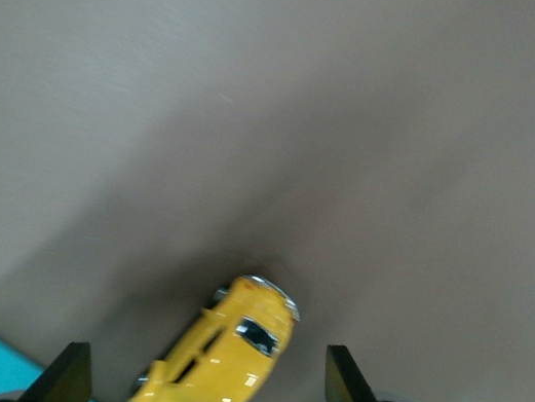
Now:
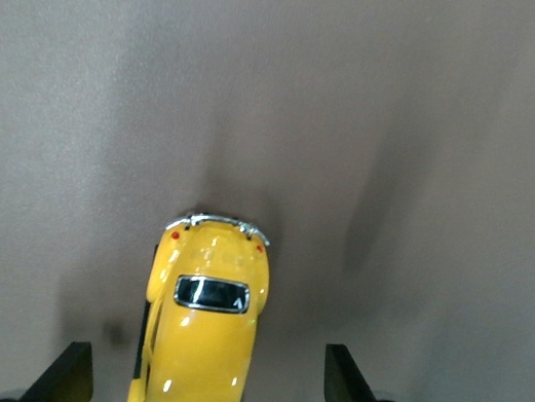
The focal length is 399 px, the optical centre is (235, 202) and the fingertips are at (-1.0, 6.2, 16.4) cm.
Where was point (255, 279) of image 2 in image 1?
[283, 338]
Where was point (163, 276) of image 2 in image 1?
[232, 305]
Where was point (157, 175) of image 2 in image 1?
[247, 230]
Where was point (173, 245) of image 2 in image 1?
[243, 291]
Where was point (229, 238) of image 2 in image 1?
[277, 303]
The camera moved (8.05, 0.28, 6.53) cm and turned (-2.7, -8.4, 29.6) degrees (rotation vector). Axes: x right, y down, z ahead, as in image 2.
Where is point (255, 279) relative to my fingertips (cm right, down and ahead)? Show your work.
In image 1: (283, 338)
Lens distortion: small
With the camera's turn undone = (283, 338) rotated by (2.7, 8.4, -29.6) degrees = (399, 266)
Parallax in x = 399 - 255 = 144 px
Pixels from centre = 399 - 235 = 164 px
Depth = (focal length * move right - pixels from centre * move ahead) / parallax = (399 * 8.05 - 164 * 6.53) / 144 = (3211.95 - 1070.92) / 144 = 2141.03 / 144 = 14.9 cm
Right of the camera = (x - centre x) * depth / focal length = (255 - 235) * 14.9 / 399 = 0.7 cm
Down from the camera = (y - centre y) * depth / focal length = (279 - 202) * 14.9 / 399 = 2.9 cm
Offset = (right, down, depth) - fingertips = (0.7, 2.9, 14.9) - (-1.0, 6.2, 16.4) = (1.7, -3.3, -1.5) cm
Would the fingertips close on that exact spot? no
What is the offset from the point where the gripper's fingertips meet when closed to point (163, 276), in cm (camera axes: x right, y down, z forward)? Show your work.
In image 1: (232, 305)
Lens distortion: small
With the camera's turn undone = (232, 305) rotated by (2.7, 8.4, -29.6) degrees = (335, 261)
Parallax in x = 335 - 163 = 172 px
Pixels from centre = 335 - 235 = 100 px
Depth = (focal length * move right - pixels from centre * move ahead) / parallax = (399 * 8.05 - 100 * 6.53) / 172 = (3211.95 - 653) / 172 = 2558.95 / 172 = 14.9 cm
Right of the camera = (x - centre x) * depth / focal length = (163 - 235) * 14.9 / 399 = -2.7 cm
Down from the camera = (y - centre y) * depth / focal length = (276 - 202) * 14.9 / 399 = 2.8 cm
Offset = (right, down, depth) - fingertips = (-2.7, 2.8, 14.9) - (-1.0, 6.2, 16.4) = (-1.7, -3.4, -1.5) cm
Would the fingertips close on that exact spot? no
